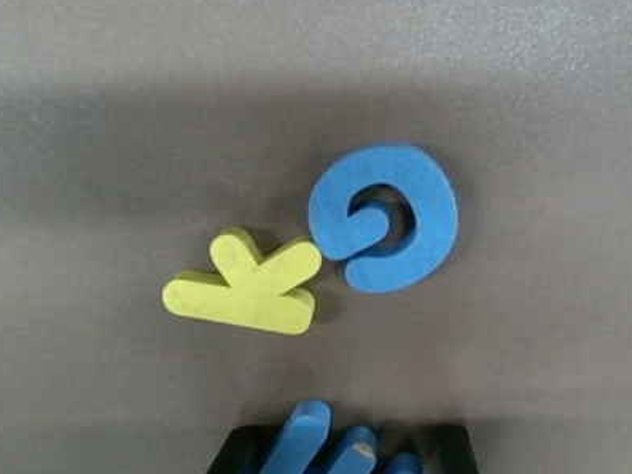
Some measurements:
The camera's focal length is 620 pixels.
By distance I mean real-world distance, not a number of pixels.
The direct distance between point <250, 353> and point <295, 42> works out to 7 centimetres.
From where the picture was taken, point <443, 46> is about 13 centimetres away.
The range from the camera to point <301, 333> is 15 centimetres.
